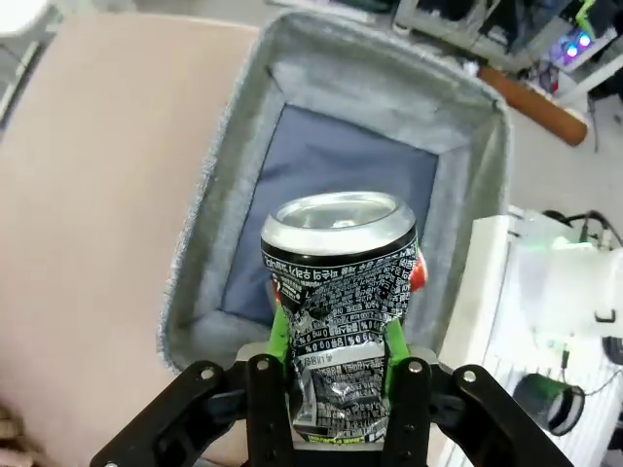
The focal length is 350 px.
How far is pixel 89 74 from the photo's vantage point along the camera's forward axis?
12.59 inches

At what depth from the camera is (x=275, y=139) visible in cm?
32.0

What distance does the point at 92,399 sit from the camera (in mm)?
282

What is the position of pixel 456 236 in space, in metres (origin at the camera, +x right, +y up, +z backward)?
(0.137, 0.002, -0.315)

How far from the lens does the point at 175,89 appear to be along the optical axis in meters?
0.33

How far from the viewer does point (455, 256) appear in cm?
30.7

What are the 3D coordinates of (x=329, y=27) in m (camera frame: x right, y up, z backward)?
(0.014, 0.165, -0.242)

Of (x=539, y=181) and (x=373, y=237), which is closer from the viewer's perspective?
(x=373, y=237)

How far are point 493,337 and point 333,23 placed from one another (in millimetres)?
470

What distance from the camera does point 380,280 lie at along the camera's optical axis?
4.80 inches

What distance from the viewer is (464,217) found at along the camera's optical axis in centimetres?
30.8

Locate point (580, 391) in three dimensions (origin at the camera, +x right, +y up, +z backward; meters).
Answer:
(0.398, -0.226, -0.377)

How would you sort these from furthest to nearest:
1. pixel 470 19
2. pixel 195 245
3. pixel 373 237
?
pixel 470 19 → pixel 195 245 → pixel 373 237

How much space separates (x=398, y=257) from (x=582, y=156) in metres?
1.78

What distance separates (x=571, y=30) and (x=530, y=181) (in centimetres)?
66.4

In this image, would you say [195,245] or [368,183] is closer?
[195,245]

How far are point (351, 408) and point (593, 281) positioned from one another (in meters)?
0.40

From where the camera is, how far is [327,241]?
0.12m

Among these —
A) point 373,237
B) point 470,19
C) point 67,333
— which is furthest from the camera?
point 470,19

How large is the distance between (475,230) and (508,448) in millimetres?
230

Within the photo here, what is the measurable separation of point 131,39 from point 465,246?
0.42m

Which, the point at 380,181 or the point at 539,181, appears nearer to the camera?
the point at 380,181

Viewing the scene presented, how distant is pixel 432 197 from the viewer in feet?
1.08
